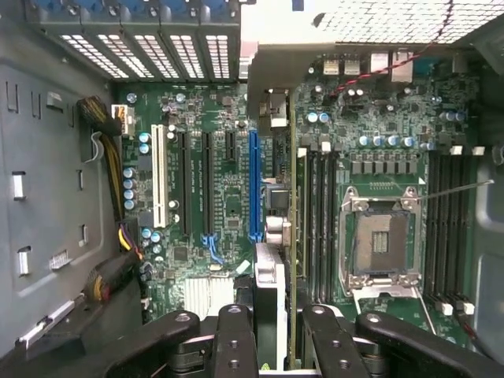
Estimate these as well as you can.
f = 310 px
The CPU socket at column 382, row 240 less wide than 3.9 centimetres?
No.
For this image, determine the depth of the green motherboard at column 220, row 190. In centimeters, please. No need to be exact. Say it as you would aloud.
Twenty-eight centimetres.
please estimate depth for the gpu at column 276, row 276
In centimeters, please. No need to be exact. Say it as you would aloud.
Twelve centimetres.
